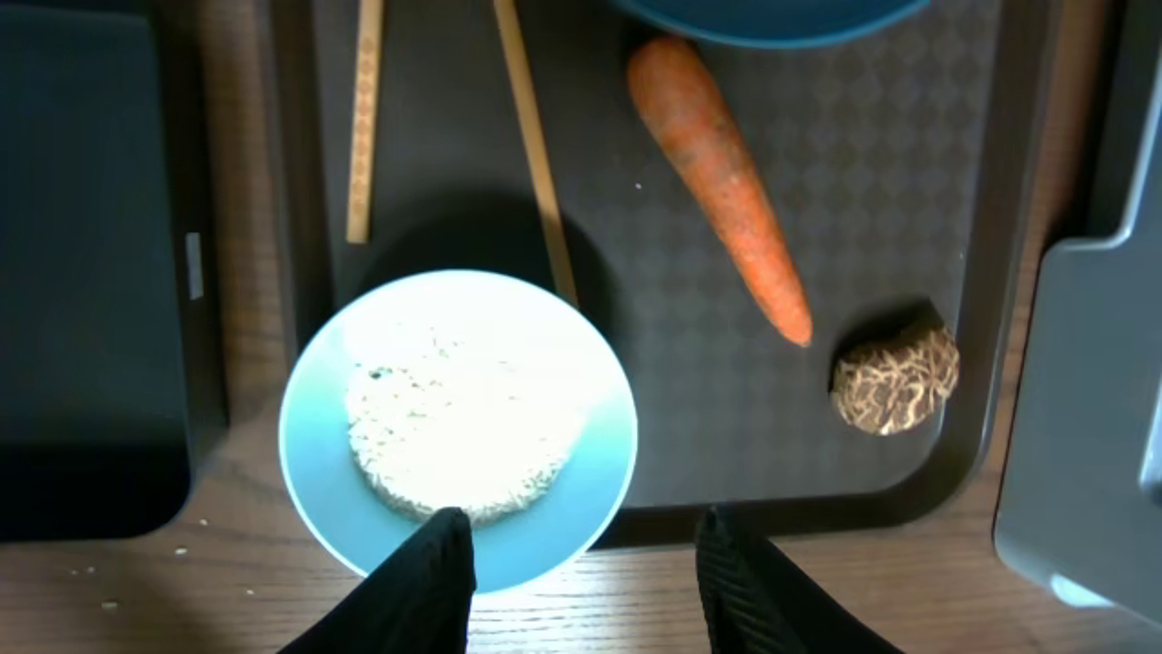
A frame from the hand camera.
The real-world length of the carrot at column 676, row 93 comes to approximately 13.3 cm.
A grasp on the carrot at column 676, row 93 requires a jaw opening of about 2.3 cm.
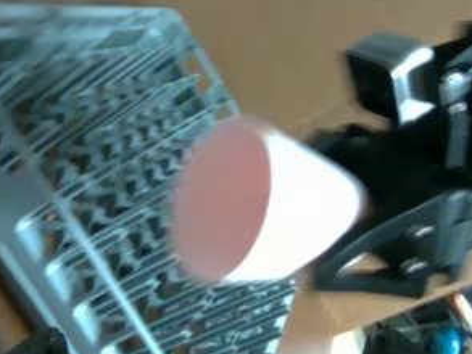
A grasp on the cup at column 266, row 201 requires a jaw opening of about 7.6 cm.
